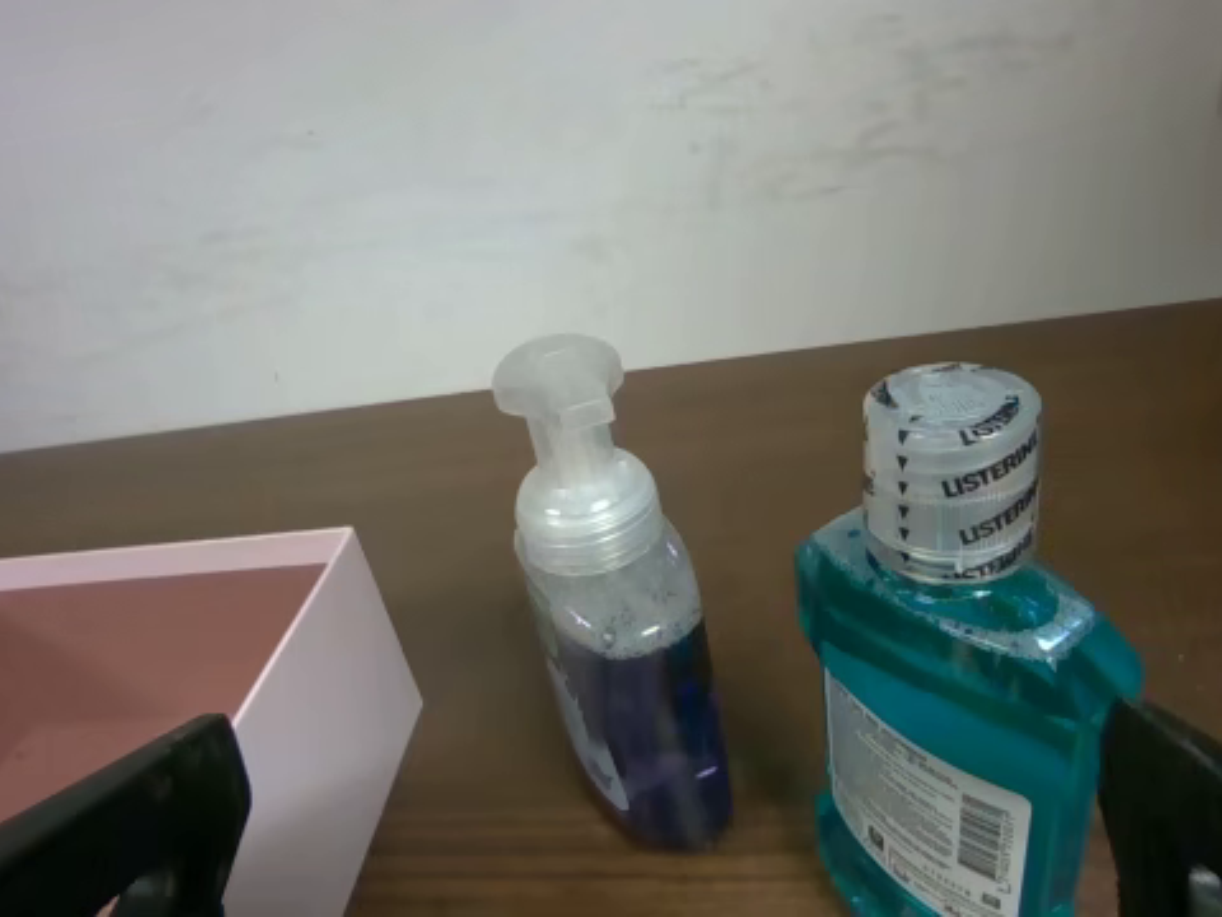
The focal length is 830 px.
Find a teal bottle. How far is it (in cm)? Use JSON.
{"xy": [978, 663], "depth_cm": 15.6}
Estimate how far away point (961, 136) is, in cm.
53.6
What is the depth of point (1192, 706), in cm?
29.4
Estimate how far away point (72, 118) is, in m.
0.563
